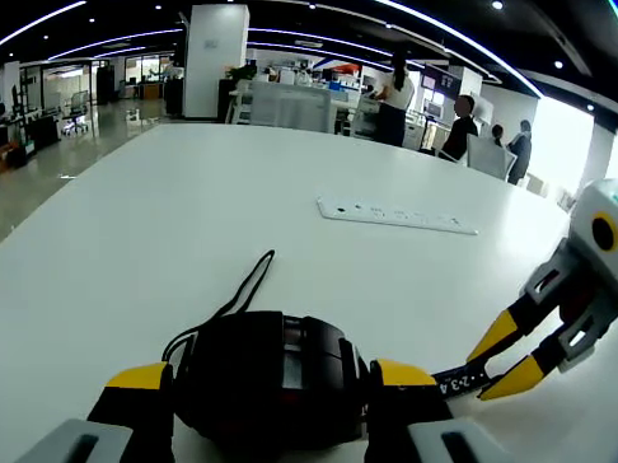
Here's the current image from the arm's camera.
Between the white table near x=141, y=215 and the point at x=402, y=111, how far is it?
2.91 m
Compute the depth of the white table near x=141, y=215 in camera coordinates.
0.29 m
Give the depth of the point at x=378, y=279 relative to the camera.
0.27 m
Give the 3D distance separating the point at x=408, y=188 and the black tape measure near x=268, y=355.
0.53 m
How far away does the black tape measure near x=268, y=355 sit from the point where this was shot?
0.08 m
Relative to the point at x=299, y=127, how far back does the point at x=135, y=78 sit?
3.07 m
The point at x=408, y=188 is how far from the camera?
0.54 m
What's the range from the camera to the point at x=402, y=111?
2.58 m
